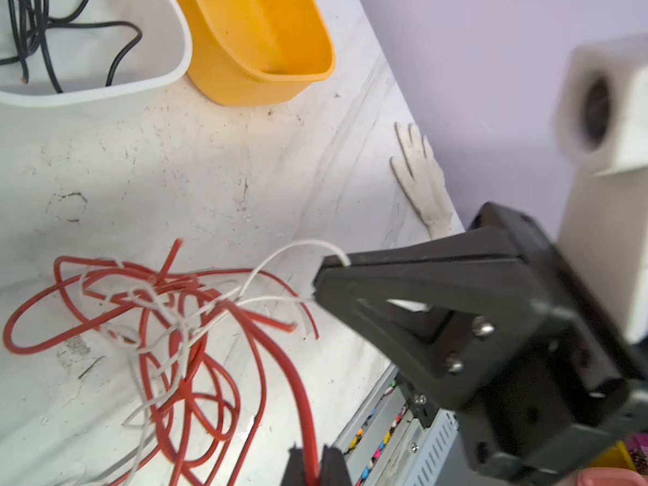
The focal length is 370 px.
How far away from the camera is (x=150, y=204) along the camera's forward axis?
28.2 cm

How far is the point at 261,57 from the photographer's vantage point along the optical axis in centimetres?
41.7

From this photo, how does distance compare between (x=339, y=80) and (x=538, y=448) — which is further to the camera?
(x=339, y=80)

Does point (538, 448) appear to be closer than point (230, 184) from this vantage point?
Yes

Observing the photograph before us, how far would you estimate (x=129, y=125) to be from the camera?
11.41 inches

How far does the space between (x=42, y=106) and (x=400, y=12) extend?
25.43 inches

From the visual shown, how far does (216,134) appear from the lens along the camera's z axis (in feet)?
1.135

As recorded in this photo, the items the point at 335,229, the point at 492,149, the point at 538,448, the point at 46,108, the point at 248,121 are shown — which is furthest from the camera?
the point at 492,149

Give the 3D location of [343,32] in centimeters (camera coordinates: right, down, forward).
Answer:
(2.8, -29.5, 56.9)

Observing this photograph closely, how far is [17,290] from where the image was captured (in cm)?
21.1

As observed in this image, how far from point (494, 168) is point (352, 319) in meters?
0.622

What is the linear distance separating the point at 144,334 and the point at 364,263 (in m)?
0.178

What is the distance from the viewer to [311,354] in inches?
13.55

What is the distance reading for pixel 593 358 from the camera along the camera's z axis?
121mm

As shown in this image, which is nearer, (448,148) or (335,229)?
(335,229)

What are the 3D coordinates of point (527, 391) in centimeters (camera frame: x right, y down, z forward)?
(7.6, 5.2, 13.5)

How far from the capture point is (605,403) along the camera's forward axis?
0.115 meters

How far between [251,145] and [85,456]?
274mm

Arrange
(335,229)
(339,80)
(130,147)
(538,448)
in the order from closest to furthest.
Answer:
(538,448) < (130,147) < (335,229) < (339,80)

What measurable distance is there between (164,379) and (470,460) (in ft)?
0.638

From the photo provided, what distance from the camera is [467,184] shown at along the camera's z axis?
2.346 feet

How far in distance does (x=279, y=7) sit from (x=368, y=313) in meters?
0.392

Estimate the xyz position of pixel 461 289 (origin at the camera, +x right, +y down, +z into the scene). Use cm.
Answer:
(5.0, 1.6, 13.4)
